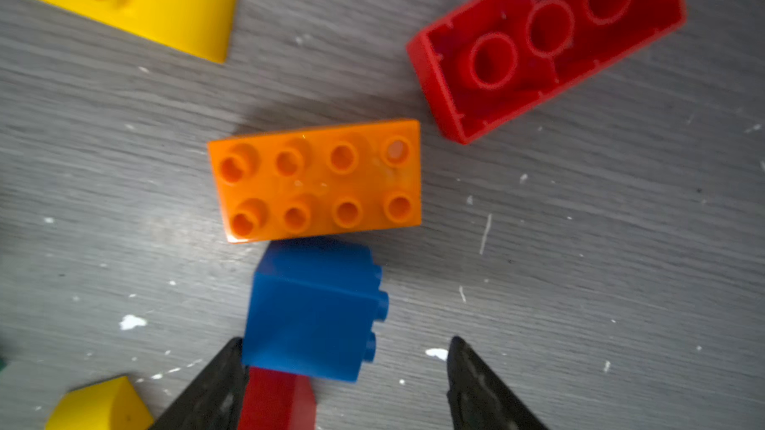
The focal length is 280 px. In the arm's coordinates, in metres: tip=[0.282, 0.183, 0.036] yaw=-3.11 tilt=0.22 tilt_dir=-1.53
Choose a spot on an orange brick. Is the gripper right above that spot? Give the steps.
Orange brick: at (328, 179)
Going straight down, the gripper lands at: (353, 350)
Error right in the image ≈ -0.008 m
Error up in the image ≈ 0.054 m
Image right, in the arm's axes = (cos(yaw), sin(yaw)) = (cos(-3.11), sin(-3.11)) = (-1.000, -0.032)
Image up, in the arm's axes = (-sin(yaw), cos(yaw)) = (0.032, -1.000)
Move = error right × image right + error up × image up = -0.008 × (-1.000, -0.032) + 0.054 × (0.032, -1.000) = (0.010, -0.054) m
New position = tip + move = (0.282, 0.183) + (0.010, -0.054) = (0.292, 0.129) m
Distance to move = √(0.010² + (-0.054)²) = 0.055 m
Lined up (within 0.02 m)? 0.055 ≥ 0.02, so no
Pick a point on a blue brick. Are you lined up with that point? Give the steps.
Blue brick: at (319, 300)
Going straight down, the gripper lands at: (353, 350)
Error right in the image ≈ -0.010 m
Error up in the image ≈ 0.024 m
Image right, in the arm's axes = (cos(yaw), sin(yaw)) = (cos(-3.11), sin(-3.11)) = (-1.000, -0.032)
Image up, in the arm's axes = (-sin(yaw), cos(yaw)) = (0.032, -1.000)
Move = error right × image right + error up × image up = -0.010 × (-1.000, -0.032) + 0.024 × (0.032, -1.000) = (0.011, -0.024) m
New position = tip + move = (0.282, 0.183) + (0.011, -0.024) = (0.293, 0.159) m
Distance to move = √(0.011² + (-0.024)²) = 0.026 m
Lined up (within 0.02 m)? 0.026 ≥ 0.02, so no
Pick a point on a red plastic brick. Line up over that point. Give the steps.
Red plastic brick: at (593, 1)
Going straight down, the gripper lands at: (353, 350)
Error right in the image ≈ 0.069 m
Error up in the image ≈ 0.102 m
Image right, in the arm's axes = (cos(yaw), sin(yaw)) = (cos(-3.11), sin(-3.11)) = (-1.000, -0.032)
Image up, in the arm's axes = (-sin(yaw), cos(yaw)) = (0.032, -1.000)
Move = error right × image right + error up × image up = 0.069 × (-1.000, -0.032) + 0.102 × (0.032, -1.000) = (-0.066, -0.104) m
New position = tip + move = (0.282, 0.183) + (-0.066, -0.104) = (0.216, 0.079) m
Distance to move = √((-0.066)² + (-0.104)²) = 0.123 m
Lined up before moving (within 0.02 m)? 0.123 ≥ 0.02, so no
